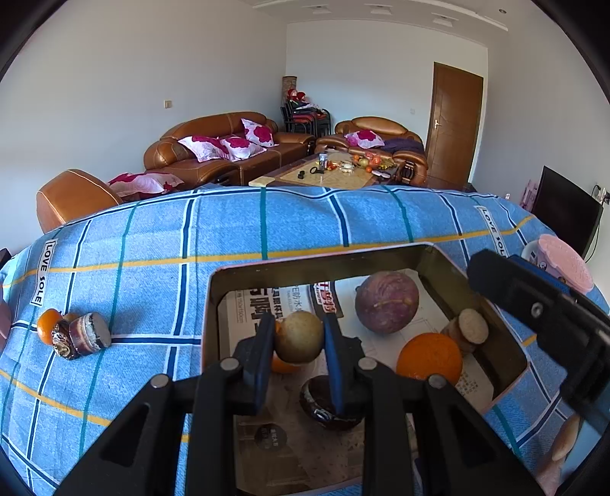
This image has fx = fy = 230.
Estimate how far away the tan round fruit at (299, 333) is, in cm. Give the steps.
Real size ≈ 2.6 cm
Edges: (299, 310), (299, 363)
Apparent size = 363 − 310 = 53 px
Depth = focal length × real size / apparent size = 230 × 2.6 / 53 = 11.3 cm
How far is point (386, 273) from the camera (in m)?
0.161
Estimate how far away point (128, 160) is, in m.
1.698
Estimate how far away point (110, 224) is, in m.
0.213
